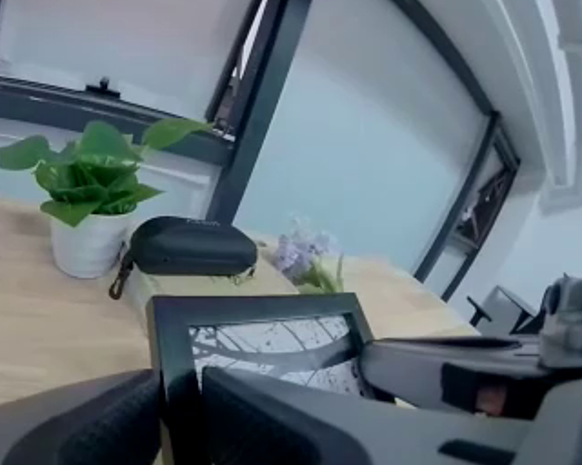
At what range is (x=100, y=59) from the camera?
2.053ft

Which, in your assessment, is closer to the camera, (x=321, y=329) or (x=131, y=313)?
(x=321, y=329)

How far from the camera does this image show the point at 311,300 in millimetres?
165

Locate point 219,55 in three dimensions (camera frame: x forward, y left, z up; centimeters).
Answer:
(83.5, 20.3, 61.2)

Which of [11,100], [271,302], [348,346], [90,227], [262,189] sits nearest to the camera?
[271,302]

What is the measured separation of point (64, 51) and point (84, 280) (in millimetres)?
800

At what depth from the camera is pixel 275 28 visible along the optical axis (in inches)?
28.88

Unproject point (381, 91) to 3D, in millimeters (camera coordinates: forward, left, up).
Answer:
(1182, -417, 595)

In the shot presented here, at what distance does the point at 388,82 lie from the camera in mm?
1182

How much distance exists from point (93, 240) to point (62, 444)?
0.826 feet

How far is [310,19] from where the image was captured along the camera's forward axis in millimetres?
864

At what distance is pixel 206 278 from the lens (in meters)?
0.308

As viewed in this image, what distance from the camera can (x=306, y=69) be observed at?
944mm

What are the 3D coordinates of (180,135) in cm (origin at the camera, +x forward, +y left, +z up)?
(25.5, 10.6, 10.2)

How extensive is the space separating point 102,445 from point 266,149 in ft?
3.308

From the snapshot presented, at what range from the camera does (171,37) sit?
0.718m

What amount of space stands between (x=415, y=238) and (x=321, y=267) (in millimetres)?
1617

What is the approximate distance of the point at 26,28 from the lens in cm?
43.8

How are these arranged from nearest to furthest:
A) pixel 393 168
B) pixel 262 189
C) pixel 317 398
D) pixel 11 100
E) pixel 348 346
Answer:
1. pixel 317 398
2. pixel 348 346
3. pixel 11 100
4. pixel 262 189
5. pixel 393 168

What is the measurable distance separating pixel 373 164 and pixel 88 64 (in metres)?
1.236

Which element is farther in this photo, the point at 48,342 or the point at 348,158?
the point at 348,158

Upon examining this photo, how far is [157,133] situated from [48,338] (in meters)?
0.236

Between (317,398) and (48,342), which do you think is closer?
(317,398)
